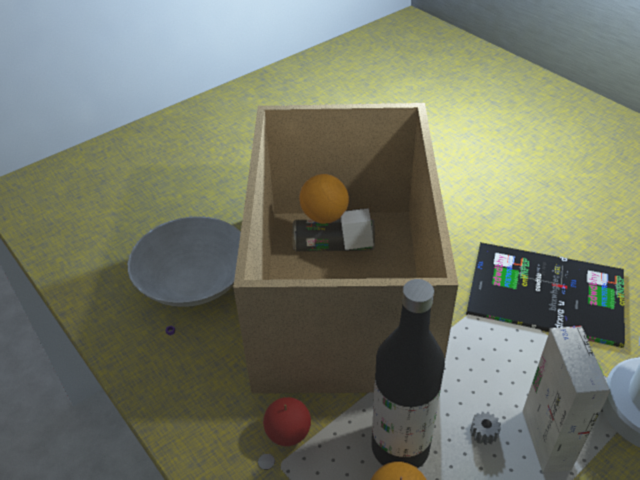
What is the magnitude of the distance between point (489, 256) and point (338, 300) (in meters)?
0.401

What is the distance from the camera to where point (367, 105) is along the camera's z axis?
105.1 cm

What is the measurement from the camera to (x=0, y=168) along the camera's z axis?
1.296 meters

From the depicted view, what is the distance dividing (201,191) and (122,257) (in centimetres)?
20.3

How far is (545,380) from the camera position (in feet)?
2.662

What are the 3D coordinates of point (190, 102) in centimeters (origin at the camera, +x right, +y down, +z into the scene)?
(-28.2, -30.0, 147.6)

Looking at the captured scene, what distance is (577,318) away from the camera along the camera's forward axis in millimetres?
1009

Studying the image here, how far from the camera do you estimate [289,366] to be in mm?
893

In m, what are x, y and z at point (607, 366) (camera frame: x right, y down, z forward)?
(0.407, 0.179, 0.958)

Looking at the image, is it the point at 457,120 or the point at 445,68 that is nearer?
the point at 457,120

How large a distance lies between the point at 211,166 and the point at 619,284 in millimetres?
754

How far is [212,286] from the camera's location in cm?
108.1

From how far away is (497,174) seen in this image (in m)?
1.272

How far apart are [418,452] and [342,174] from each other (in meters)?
0.492

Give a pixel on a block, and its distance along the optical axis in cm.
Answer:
(357, 229), 103.7 cm

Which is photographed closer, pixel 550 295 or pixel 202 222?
pixel 550 295

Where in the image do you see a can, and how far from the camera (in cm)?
(322, 236), 109.3 cm

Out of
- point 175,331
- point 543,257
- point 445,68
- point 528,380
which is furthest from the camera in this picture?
point 445,68

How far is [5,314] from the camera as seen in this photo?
2.024m
